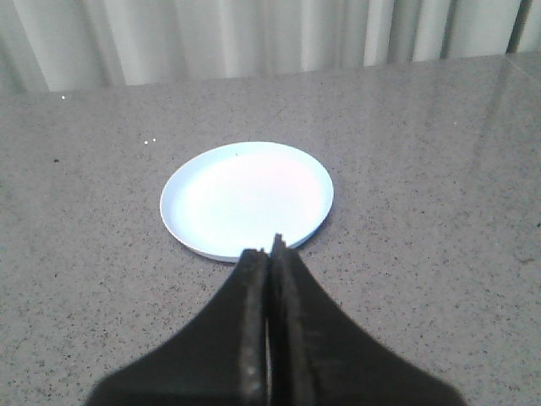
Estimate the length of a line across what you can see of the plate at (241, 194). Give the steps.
Actual size ≈ 18.4 cm
Edges: (162, 219), (330, 179)
Size in the image = √((330 - 162)² + (219 - 179)²) = 173 px
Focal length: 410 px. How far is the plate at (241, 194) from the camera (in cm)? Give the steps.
Depth = focal length × actual size / size in the image = 410 × 18.4 / 173 = 43.6 cm
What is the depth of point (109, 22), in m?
0.653
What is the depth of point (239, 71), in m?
0.711
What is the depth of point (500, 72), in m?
0.659
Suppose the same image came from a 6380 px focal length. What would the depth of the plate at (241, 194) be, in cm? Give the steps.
Depth = focal length × actual size / size in the image = 6380 × 18.4 / 173 = 678.6 cm
